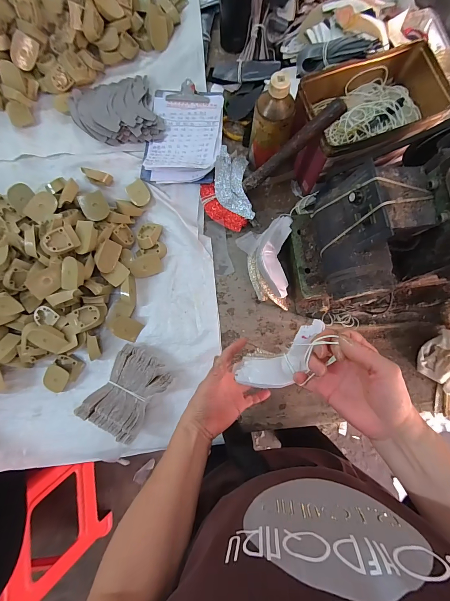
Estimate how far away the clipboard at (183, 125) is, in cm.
58.2
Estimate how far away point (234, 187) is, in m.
0.533
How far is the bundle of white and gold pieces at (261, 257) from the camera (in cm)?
52.3
